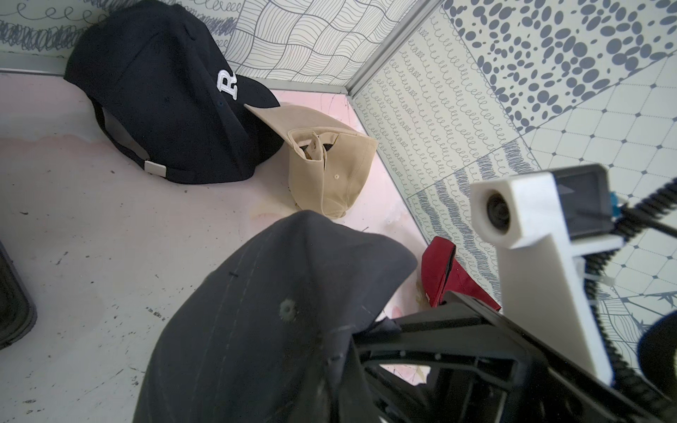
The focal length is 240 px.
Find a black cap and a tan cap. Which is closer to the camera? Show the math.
Black cap: pixel (149, 66), depth ≈ 21.9 cm
Tan cap: pixel (335, 165), depth ≈ 42.2 cm
Compare the depths: 21.9 < 42.2
Closer: black cap
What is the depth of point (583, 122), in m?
0.437
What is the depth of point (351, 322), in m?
0.084
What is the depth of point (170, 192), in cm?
27.2
